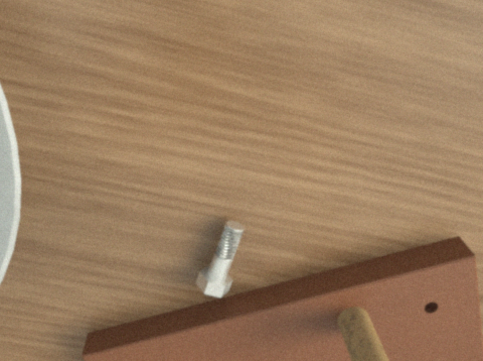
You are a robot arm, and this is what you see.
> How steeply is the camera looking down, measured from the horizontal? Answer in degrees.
66 degrees
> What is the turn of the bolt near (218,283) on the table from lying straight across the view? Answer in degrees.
71 degrees
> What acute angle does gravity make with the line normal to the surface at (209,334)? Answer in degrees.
0 degrees
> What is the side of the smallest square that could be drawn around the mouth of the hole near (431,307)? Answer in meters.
0.004 m
